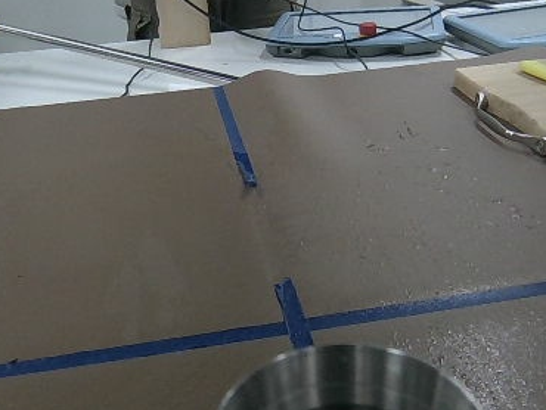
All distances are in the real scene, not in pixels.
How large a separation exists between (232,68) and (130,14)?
0.664m

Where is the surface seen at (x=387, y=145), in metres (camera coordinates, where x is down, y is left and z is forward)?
(-0.046, -0.087, 0.526)

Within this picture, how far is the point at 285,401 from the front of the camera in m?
0.140

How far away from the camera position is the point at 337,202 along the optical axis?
447 mm

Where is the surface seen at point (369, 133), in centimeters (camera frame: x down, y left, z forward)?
(-5.7, -7.7, 54.9)

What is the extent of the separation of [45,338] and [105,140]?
26.3 cm

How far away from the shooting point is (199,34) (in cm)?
125.3

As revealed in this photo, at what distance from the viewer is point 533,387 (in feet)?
0.946

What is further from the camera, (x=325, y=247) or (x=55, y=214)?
(x=55, y=214)

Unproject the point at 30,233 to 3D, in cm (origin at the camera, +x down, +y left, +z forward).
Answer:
(1.8, 15.4, 43.6)

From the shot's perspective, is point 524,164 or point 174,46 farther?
point 174,46

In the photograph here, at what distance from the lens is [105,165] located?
0.524m

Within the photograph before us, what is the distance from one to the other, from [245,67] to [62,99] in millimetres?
298

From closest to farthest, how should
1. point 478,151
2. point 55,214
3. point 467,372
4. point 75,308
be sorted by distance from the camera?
point 467,372
point 75,308
point 55,214
point 478,151

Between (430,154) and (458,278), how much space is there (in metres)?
0.163

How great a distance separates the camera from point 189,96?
66.2cm

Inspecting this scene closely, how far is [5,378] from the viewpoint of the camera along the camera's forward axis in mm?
315

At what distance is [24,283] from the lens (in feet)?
1.258

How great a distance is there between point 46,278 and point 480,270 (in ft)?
0.787

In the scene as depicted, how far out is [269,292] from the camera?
14.24 inches

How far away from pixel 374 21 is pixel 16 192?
87.6cm

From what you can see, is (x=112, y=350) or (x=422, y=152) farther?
(x=422, y=152)

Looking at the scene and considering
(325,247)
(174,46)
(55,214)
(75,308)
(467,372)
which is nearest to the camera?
(467,372)
